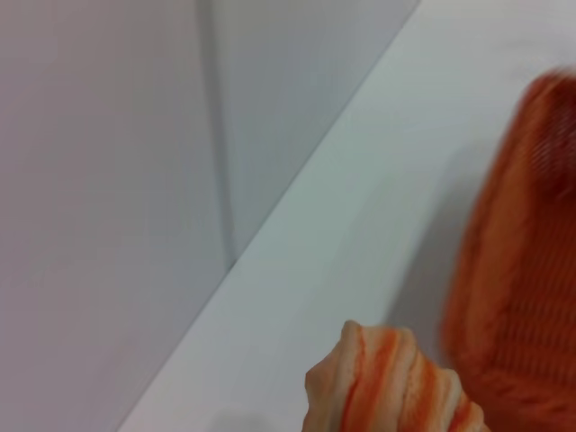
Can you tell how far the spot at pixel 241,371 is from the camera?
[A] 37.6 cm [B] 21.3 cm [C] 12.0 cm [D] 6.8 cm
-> [A] 37.6 cm
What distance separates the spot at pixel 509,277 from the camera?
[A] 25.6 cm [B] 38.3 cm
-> [B] 38.3 cm
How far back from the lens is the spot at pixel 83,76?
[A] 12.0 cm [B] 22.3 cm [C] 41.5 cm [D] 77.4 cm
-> [B] 22.3 cm
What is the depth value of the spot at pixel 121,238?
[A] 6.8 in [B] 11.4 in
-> [B] 11.4 in
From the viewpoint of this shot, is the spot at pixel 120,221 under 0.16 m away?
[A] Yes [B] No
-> [B] No
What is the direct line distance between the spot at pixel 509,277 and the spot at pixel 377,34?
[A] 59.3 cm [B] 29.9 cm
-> [B] 29.9 cm
